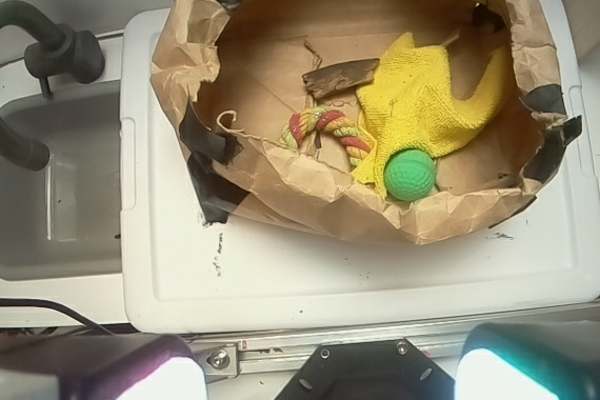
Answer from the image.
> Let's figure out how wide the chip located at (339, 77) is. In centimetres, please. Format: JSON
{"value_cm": 2.1}
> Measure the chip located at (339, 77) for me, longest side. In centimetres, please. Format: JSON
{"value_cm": 6.3}
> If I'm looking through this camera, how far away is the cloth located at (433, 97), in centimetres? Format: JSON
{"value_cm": 25.1}
